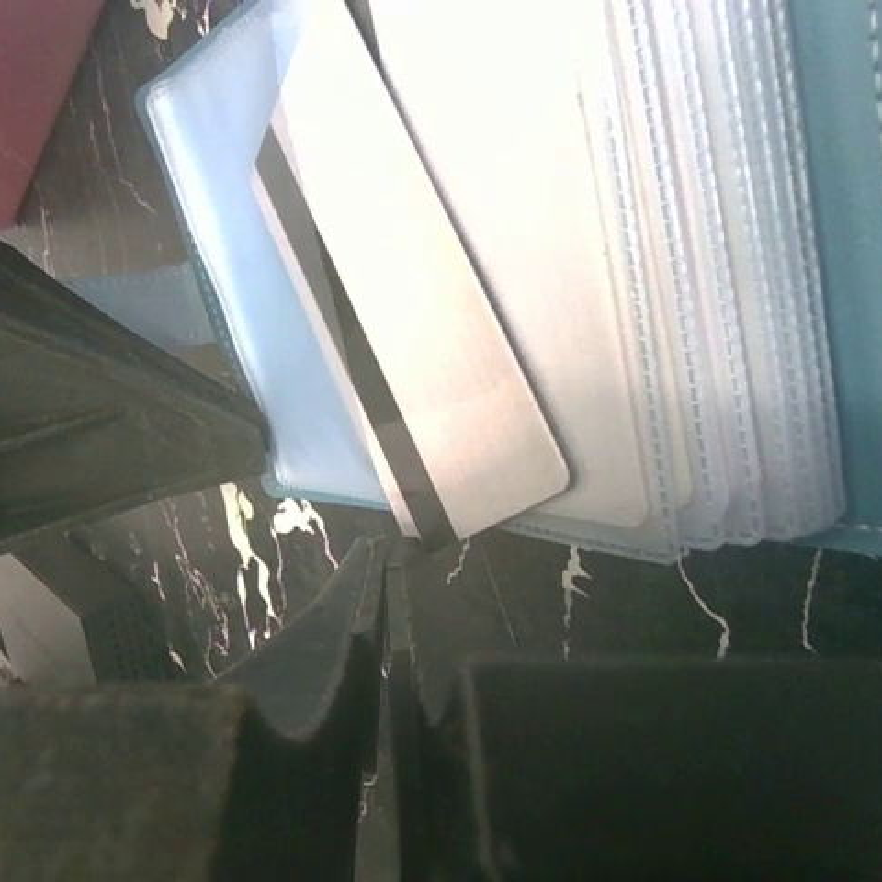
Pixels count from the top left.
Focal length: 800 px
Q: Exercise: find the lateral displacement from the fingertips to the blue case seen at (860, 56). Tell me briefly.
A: Best guess: 1.9 in right.
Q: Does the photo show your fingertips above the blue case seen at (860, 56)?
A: No.
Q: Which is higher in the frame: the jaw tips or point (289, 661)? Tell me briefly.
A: In the frame, the jaw tips appear higher than point (289, 661).
